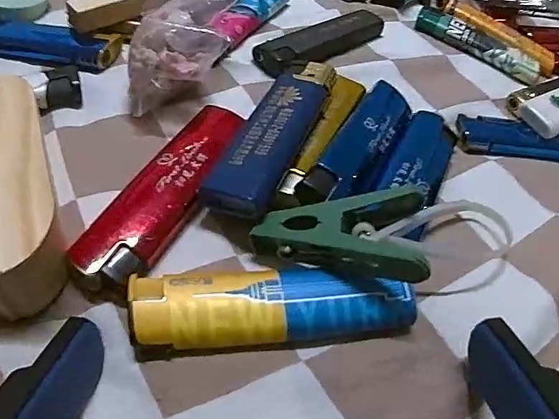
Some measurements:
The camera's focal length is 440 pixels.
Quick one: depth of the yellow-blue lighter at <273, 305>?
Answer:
0.110 metres
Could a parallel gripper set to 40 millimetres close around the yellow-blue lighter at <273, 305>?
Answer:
yes
